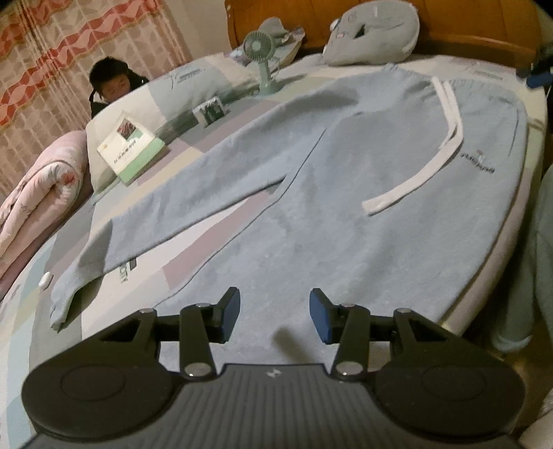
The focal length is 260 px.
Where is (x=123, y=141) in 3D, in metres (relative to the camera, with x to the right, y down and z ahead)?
(-0.471, -0.290, 0.675)

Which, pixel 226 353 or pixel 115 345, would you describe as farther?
pixel 226 353

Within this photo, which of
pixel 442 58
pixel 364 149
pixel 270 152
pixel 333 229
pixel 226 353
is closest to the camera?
pixel 226 353

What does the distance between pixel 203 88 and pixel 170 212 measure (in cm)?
55.9

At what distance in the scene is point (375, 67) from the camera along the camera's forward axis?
0.57 metres

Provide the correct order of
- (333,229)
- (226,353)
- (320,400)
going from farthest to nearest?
(333,229) > (226,353) > (320,400)

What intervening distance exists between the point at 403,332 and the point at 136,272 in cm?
35.7

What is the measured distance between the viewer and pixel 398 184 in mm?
250

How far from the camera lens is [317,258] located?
0.751 ft

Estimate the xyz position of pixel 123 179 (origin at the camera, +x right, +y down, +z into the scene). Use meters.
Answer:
(-0.430, -0.155, 0.636)

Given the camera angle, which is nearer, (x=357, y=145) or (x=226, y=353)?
(x=226, y=353)

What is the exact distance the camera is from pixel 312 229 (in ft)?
0.83

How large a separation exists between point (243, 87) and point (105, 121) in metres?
0.50

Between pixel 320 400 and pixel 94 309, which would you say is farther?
pixel 94 309

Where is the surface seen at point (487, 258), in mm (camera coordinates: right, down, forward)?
(182, 21, 163)

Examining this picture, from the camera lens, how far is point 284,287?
22.1cm

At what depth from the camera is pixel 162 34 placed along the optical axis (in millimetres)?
1699

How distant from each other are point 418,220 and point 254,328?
0.18 metres

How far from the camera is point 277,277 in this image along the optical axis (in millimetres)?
231

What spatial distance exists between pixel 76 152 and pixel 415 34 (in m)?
1.22

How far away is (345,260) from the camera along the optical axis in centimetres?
21.6

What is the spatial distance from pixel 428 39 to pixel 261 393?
910 millimetres

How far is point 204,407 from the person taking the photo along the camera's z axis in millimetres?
46
